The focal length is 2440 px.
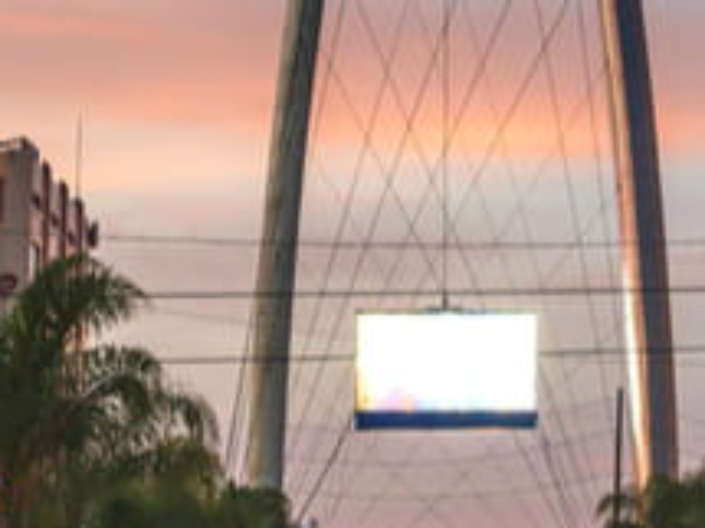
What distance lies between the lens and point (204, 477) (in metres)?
54.8

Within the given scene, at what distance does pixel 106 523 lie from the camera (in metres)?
59.9

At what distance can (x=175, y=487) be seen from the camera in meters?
60.2

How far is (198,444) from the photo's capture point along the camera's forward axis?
49649 millimetres
